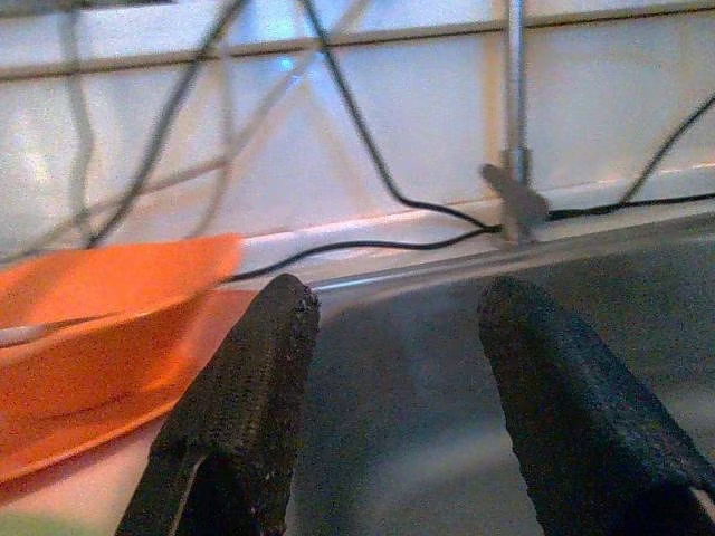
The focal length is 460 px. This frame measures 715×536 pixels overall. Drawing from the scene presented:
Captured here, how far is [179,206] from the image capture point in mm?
389

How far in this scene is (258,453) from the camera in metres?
0.06

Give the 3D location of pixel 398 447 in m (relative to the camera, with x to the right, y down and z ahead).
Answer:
(0.030, 0.147, 0.368)

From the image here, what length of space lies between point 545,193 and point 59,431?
45.2 cm

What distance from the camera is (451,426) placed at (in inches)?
15.29

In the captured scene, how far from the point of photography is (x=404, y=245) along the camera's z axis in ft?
1.41

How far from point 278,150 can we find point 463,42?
7.69 inches

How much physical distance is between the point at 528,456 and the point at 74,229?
411 millimetres

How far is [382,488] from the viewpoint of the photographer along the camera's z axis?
34.9 centimetres

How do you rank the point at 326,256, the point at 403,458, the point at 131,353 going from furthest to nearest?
the point at 326,256
the point at 403,458
the point at 131,353

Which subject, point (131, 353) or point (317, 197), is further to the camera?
point (317, 197)

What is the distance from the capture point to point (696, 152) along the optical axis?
1.620 feet

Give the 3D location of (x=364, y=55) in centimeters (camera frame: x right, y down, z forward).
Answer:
(0.2, -18.8, 39.5)

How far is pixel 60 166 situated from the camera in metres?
0.37

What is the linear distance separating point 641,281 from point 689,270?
0.04 metres

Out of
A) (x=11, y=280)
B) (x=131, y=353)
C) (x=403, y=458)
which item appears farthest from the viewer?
(x=403, y=458)

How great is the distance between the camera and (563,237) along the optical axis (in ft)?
1.41

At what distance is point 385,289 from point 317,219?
111 millimetres

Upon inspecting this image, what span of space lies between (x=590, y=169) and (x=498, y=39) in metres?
0.17

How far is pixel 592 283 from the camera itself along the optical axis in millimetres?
393

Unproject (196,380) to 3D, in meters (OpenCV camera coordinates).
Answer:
(-0.026, 0.018, 0.070)

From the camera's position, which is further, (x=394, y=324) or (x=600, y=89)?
(x=600, y=89)
